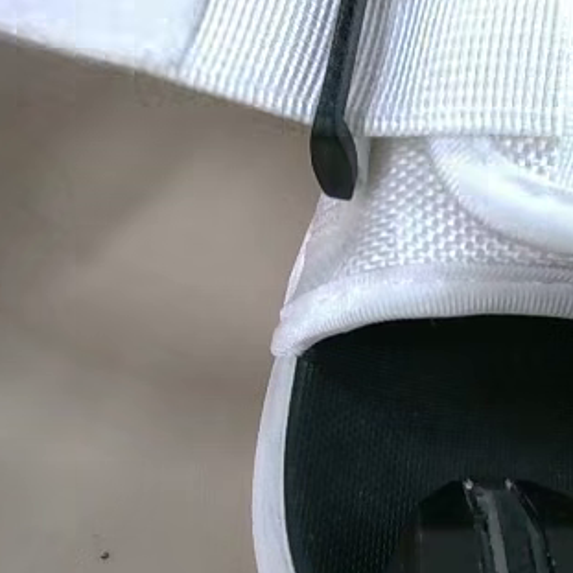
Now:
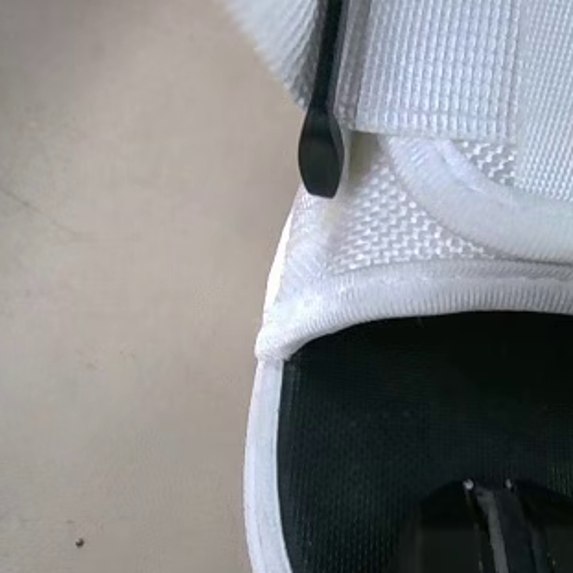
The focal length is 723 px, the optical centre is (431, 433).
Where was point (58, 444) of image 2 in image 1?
[81, 459]
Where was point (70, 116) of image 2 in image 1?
[91, 135]
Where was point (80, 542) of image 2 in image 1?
[105, 555]
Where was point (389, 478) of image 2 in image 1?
moved
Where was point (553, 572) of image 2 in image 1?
on the gripper
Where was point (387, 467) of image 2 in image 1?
moved
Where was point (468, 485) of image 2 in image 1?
on the gripper
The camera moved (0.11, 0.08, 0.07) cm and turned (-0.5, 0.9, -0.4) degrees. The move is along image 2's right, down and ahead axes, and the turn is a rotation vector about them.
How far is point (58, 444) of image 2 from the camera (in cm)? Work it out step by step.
Match in image 1: (81, 459)
Lens distortion: small
Without the rotation = (81, 459) rotated by (0.5, -0.9, 0.4) degrees = (67, 450)
Disparity in x = 67 - 58 = 9 px, too small to triangulate
Depth ≈ 10.2 cm
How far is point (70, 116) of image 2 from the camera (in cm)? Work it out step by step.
Match in image 1: (91, 135)
Lens distortion: small
Without the rotation = (91, 135) rotated by (0.5, -0.9, 0.4) degrees = (78, 123)
Disparity in x = 78 - 70 = 8 px, too small to triangulate
Depth ≈ 12.8 cm
